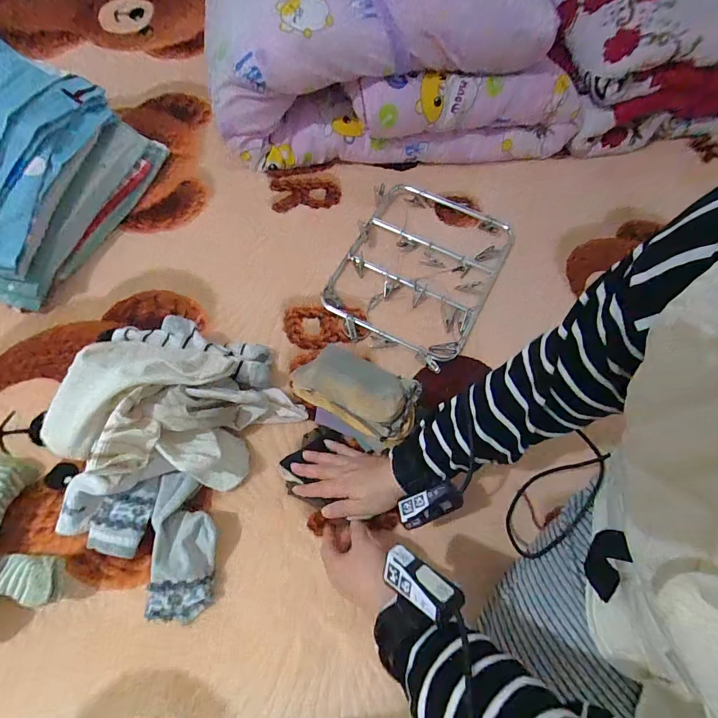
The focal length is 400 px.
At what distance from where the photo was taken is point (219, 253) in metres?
0.741

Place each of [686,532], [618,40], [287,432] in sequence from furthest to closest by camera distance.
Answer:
[618,40]
[287,432]
[686,532]

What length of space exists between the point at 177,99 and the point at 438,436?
98.7 centimetres

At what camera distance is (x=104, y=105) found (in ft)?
2.263

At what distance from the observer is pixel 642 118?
86.5cm

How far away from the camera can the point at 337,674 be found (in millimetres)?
456

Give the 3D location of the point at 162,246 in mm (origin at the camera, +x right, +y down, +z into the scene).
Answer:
(-353, -201, 720)

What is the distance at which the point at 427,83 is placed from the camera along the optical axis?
75.8 cm

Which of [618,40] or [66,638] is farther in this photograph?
[618,40]

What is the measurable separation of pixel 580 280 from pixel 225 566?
2.463 ft

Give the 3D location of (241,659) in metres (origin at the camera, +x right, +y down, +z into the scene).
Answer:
(-0.129, 0.329, 0.440)

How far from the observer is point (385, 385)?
524 millimetres

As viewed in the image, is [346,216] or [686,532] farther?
[346,216]

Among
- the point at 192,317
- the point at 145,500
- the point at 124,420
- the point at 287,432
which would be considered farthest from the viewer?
the point at 192,317

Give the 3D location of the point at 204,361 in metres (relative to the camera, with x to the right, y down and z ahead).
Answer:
(-0.212, 0.003, 0.548)

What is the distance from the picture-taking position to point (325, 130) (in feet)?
2.620

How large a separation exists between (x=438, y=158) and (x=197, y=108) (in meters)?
0.574

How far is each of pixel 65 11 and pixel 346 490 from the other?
4.400 feet

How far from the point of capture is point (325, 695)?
0.454 meters

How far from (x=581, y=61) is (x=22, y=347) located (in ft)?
3.816

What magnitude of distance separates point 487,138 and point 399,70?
23.7cm

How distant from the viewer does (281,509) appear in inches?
21.21

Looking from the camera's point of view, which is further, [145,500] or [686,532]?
[145,500]
